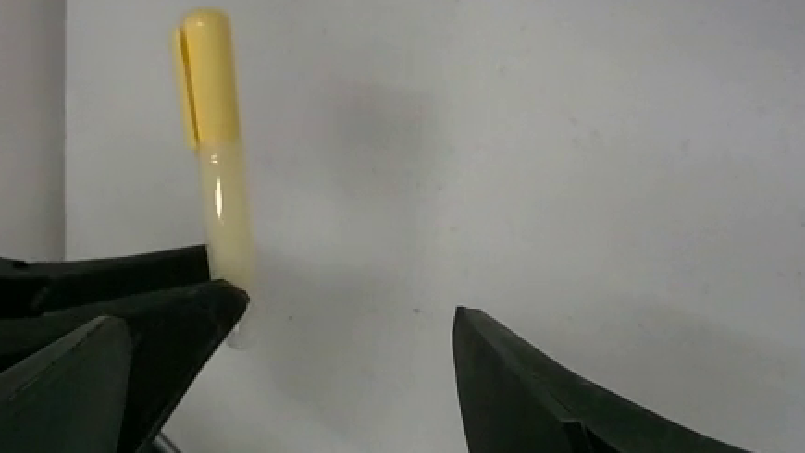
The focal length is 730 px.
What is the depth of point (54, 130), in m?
0.724
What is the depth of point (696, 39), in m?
0.238
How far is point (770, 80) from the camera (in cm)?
22.3
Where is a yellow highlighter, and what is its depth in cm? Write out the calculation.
Location: (204, 50)
Edges: (199, 12), (228, 280)
Apparent span = sqrt((228 - 199)^2 + (280 - 12)^2) = 270 px
Actual span ≈ 8.7 cm
Depth = focal length * actual span / apparent span = 730 * 8.7 / 270 = 23.5 cm
